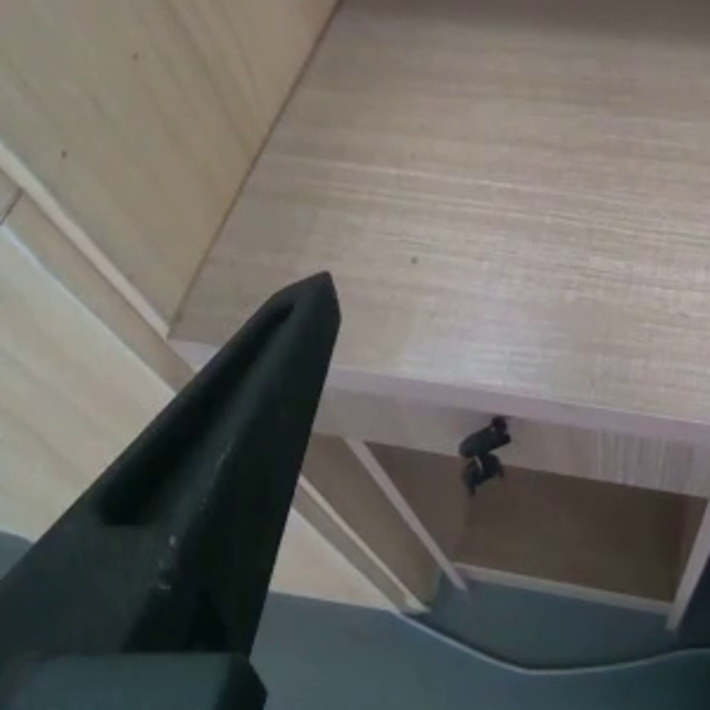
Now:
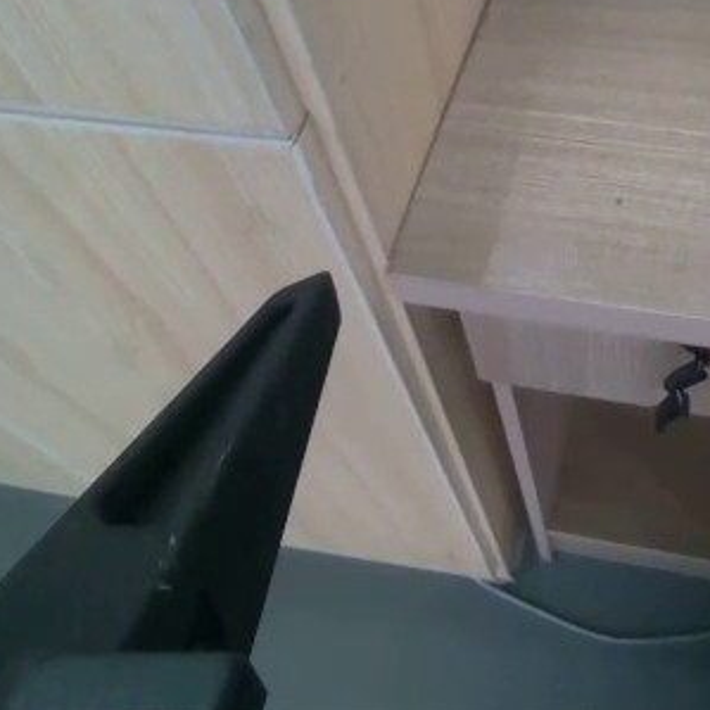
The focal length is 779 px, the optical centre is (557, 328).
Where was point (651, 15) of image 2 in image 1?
[482, 59]
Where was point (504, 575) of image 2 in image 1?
[416, 606]
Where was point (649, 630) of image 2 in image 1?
[564, 662]
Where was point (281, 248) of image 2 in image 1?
[41, 317]
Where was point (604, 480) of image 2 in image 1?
[515, 511]
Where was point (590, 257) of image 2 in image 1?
[375, 321]
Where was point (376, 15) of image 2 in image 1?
[119, 82]
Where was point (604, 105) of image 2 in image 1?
[417, 156]
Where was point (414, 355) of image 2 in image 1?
hidden
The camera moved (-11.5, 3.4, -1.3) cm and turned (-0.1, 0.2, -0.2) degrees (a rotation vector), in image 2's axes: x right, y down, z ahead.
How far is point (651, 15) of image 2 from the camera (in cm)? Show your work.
Match in image 1: (482, 59)
Lens distortion: small
Corrected for the turn = (482, 59) rotated by (0.1, -0.2, 0.2) degrees = (480, 57)
Parallax in x = 480 - 651 = -171 px
Pixels from centre = 480 - 557 = -77 px
Depth = (focal length × move right - pixels from centre × move ahead) / parallax = (779 × (-11.5) - (-77) × (-1.3)) / (-171) = (-8958.5 - 100.1) / (-171) = -9058.6 / (-171) = 53.0 cm
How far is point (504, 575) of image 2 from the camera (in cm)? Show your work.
Match in image 1: (416, 606)
Lens distortion: small
Corrected for the turn = (416, 606) rotated by (0.1, -0.2, 0.2) degrees = (412, 604)
Parallax in x = 412 - 504 = -92 px
Pixels from centre = 412 - 557 = -145 px
Depth = (focal length × move right - pixels from centre × move ahead) / parallax = (779 × (-11.5) - (-145) × (-1.3)) / (-92) = (-8958.5 - 188.5) / (-92) = -9147 / (-92) = 99.4 cm
